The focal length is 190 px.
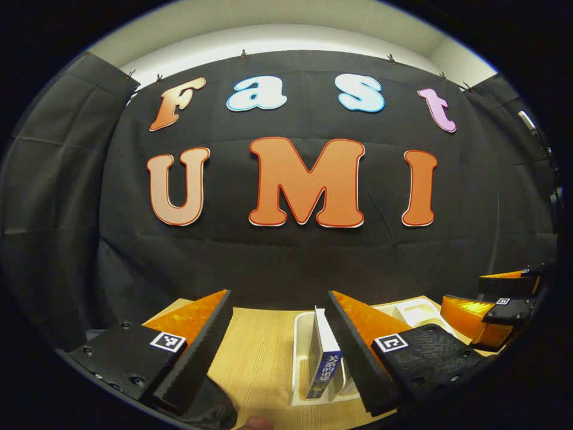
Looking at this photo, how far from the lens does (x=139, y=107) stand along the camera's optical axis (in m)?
0.634

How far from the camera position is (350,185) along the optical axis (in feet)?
1.916

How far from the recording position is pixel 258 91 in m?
0.588

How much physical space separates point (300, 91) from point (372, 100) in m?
0.284

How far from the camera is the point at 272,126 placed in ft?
1.937

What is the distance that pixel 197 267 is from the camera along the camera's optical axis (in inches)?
26.12

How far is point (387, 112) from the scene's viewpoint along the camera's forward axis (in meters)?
0.561

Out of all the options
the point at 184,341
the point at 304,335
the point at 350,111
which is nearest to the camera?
the point at 184,341

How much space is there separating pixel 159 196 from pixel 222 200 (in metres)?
0.298

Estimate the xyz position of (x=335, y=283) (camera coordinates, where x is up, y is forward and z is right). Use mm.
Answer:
(-283, 638, 180)

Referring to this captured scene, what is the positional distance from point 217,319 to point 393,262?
68.8cm

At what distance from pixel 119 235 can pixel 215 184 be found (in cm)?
61.8

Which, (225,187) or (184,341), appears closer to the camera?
(184,341)

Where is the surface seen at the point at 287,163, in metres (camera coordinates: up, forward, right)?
(0.184, 0.586, 0.006)

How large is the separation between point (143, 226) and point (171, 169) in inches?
12.26

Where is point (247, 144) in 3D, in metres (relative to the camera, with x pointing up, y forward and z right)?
(0.273, 0.596, -0.129)

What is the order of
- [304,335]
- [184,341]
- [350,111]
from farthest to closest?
1. [350,111]
2. [304,335]
3. [184,341]

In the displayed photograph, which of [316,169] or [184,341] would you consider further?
[316,169]

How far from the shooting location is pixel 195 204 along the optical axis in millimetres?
631

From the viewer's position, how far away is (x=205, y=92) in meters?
0.605

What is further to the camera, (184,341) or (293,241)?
(293,241)

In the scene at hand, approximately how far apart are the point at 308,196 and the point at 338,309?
498mm

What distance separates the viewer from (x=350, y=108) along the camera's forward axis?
572mm
